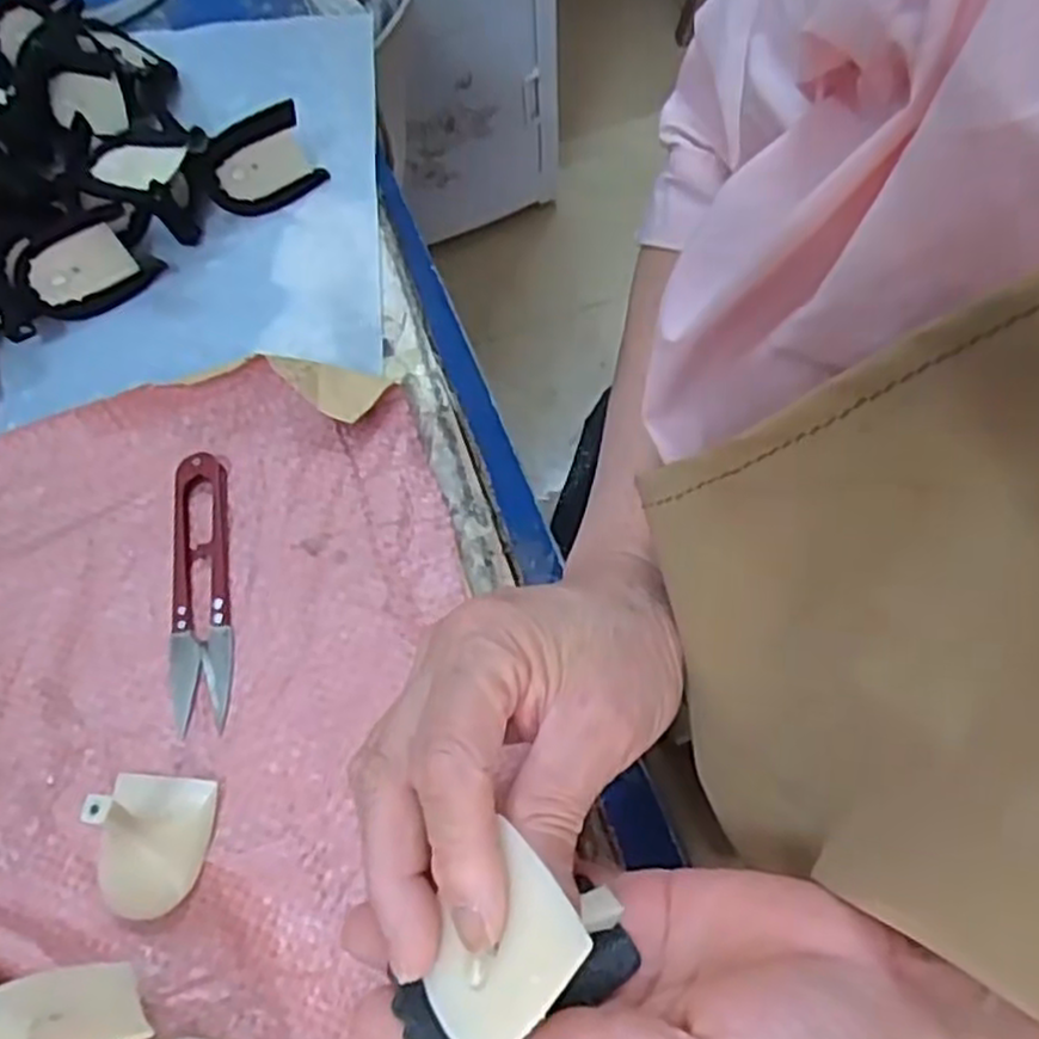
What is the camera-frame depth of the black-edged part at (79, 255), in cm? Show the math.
Opposite edges: (10, 276), (121, 215)
True size across the view ≈ 6.0 cm
Apparent size = √((121 − 10)² + (276 − 215)²) = 127 px
Focal length ≈ 880 px
Depth = focal length × true size / apparent size = 880 × 6.0 / 127 = 41.6 cm
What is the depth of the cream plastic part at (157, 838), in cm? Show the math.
Opposite edges: (148, 774), (148, 920)
True size across the view ≈ 5.2 cm
Apparent size = 920 − 774 = 146 px
Depth = focal length × true size / apparent size = 880 × 5.2 / 146 = 31.3 cm
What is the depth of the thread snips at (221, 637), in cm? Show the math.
Opposite edges: (185, 458), (185, 734)
True size across the view ≈ 11.5 cm
Apparent size = 734 − 458 = 276 px
Depth = focal length × true size / apparent size = 880 × 11.5 / 276 = 36.7 cm
